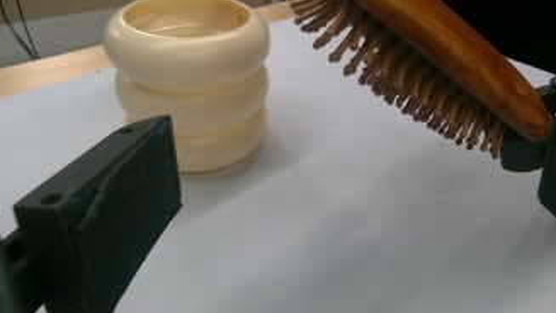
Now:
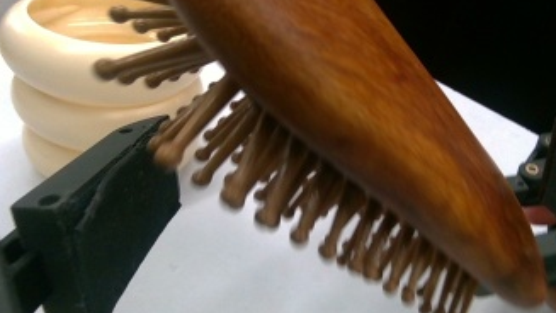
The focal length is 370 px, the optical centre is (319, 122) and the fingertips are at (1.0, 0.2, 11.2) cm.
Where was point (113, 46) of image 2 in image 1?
[196, 39]
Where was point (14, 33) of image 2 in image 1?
[116, 37]
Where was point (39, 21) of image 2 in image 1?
[133, 26]
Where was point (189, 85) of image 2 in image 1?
[257, 71]
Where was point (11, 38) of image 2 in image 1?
[114, 41]
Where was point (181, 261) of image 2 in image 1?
[270, 222]
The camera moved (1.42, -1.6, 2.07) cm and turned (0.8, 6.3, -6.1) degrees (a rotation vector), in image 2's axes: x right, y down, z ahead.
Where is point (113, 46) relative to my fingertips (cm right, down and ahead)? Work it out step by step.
Same point in image 1: (196, 39)
Lens distortion: small
Without the rotation = (196, 39) rotated by (-0.8, -6.3, 6.1) degrees = (159, 26)
Disparity in x = 159 − 113 = 46 px
Pixels from centre = 159 − 319 = -160 px
Depth = (focal length × move right − pixels from centre × move ahead) / disparity = (370 × 1.42 − (-160) × 2.07) / 46 = (525.4 − (-331.2)) / 46 = 856.6 / 46 = 18.6 cm
Right of the camera = (x − centre x) × depth / focal length = (113 − 319) × 18.6 / 370 = -10.4 cm
Down from the camera = (y − centre y) × depth / focal length = (46 − 122) × 18.6 / 370 = -3.8 cm
From the fingertips = (right, down, depth) − fingertips = (-10.4, -3.8, 18.6) − (1.0, 0.2, 11.2) = (-11.4, -4.0, 7.4) cm
If I closed now, would that point be between the fingertips? no
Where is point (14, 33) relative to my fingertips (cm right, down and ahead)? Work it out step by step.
Same point in image 1: (116, 37)
Lens distortion: small
Without the rotation = (116, 37) rotated by (-0.8, -6.3, 6.1) degrees = (71, 12)
Disparity in x = 71 − 14 = 57 px
Pixels from centre = 71 − 319 = -248 px
Depth = (focal length × move right − pixels from centre × move ahead) / disparity = (370 × 1.42 − (-248) × 2.07) / 57 = (525.4 − (-513.36)) / 57 = 1038.76 / 57 = 18.2 cm
Right of the camera ≈ -15.2 cm
Down from the camera ≈ -4.5 cm
From the fingertips = (right, down, depth) − fingertips = (-15.2, -4.5, 18.2) − (1.0, 0.2, 11.2) = (-16.2, -4.7, 7.0) cm
If I closed now, would that point be between the fingertips? no
